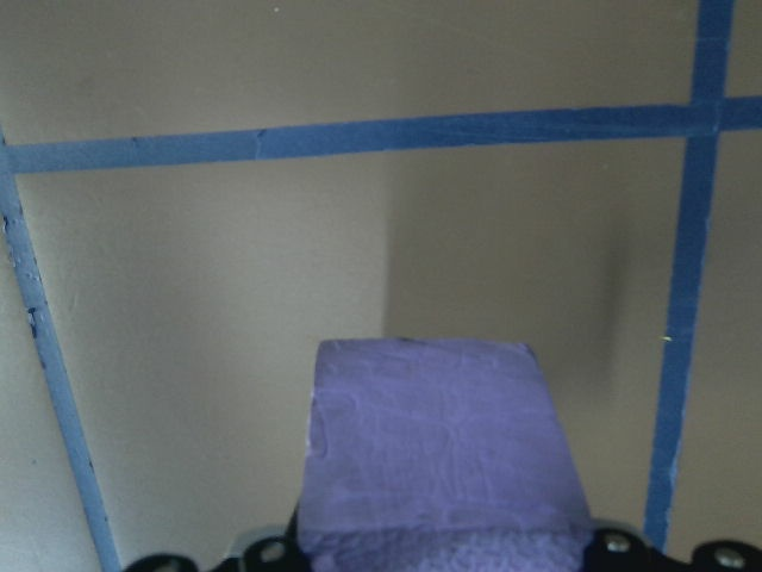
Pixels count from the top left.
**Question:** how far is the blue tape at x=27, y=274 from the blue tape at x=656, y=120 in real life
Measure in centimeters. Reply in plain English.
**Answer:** My estimate is 22.9 cm.

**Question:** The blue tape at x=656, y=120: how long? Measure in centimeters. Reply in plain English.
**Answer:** Roughly 23.6 cm.

